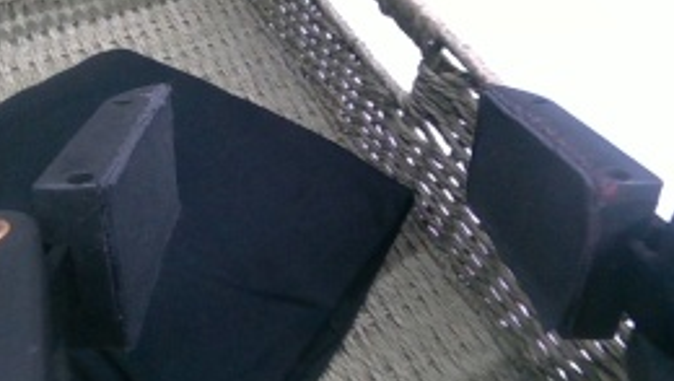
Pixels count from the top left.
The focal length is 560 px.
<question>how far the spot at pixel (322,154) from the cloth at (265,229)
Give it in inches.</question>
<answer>1.9 inches</answer>
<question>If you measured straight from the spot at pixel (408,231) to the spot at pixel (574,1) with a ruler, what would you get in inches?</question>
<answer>10.3 inches</answer>
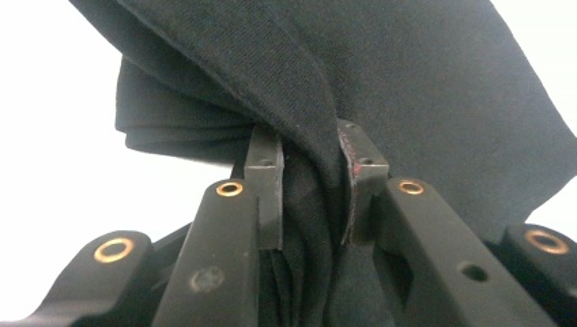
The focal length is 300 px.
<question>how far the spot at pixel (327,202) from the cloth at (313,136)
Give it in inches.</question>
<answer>0.8 inches</answer>
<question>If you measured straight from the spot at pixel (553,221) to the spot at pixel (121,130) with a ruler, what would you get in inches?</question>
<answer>7.9 inches</answer>
